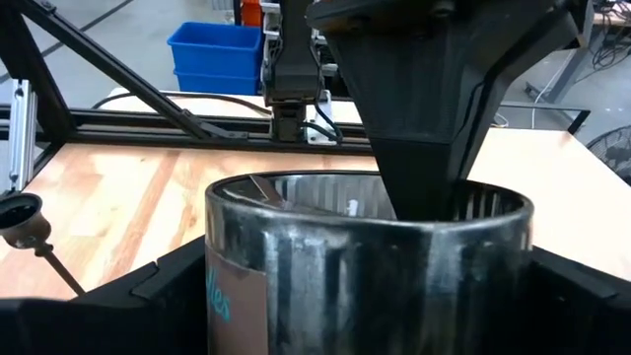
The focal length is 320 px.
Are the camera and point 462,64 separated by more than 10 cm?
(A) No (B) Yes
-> A
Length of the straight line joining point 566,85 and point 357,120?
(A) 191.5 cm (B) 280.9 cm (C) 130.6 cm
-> B
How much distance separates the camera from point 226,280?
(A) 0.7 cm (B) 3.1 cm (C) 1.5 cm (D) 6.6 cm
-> D
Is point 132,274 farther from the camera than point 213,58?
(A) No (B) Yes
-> A
